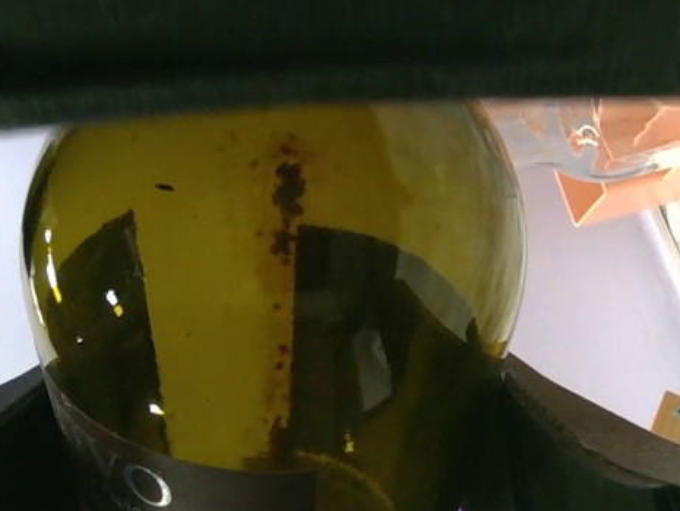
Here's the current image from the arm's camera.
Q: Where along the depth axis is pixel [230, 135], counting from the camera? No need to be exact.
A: 0.07 meters.
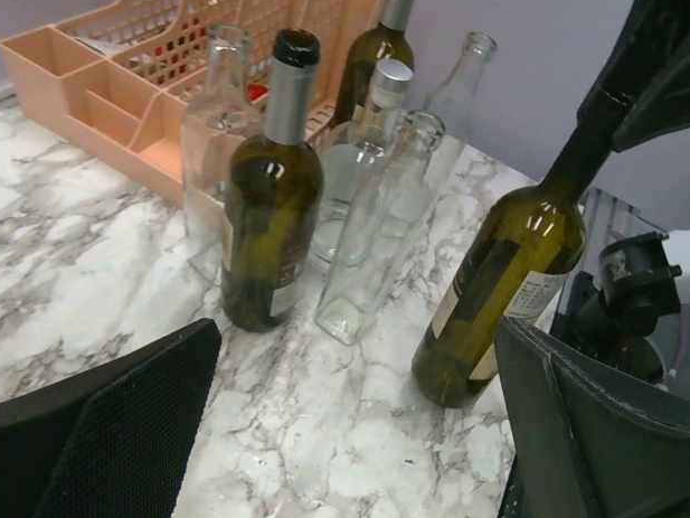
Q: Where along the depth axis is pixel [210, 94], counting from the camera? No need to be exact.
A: 0.37 meters.
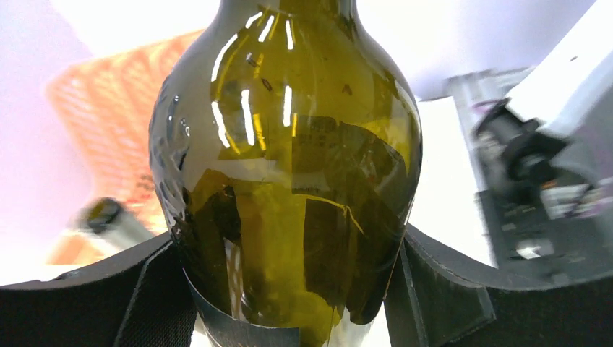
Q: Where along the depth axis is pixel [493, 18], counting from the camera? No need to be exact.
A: 0.56 meters.
